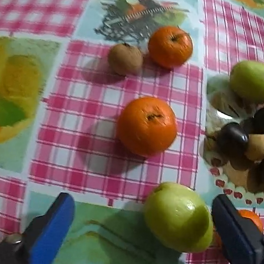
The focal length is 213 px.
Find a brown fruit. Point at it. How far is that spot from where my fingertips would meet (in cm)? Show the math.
Where the fingertips would meet: pixel (141, 192), depth ≈ 13.1 cm
Brown fruit: pixel (125, 59), depth ≈ 14.8 cm
Ahead = object depth - fingertip depth = 14.8 - 13.1 = 1.7 cm
Right of the fingertips ≈ -1.1 cm
Down from the fingertips ≈ -9.2 cm
Distance = sqrt(ahead^2 + right^2 + down^2) = sqrt(1.7^2 + (-1.1)^2 + (-9.2)^2) = 9.4 cm
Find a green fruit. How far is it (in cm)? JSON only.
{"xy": [178, 221], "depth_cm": 11.4}
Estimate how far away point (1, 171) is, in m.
0.131
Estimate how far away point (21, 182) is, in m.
0.132
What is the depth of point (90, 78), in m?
0.162
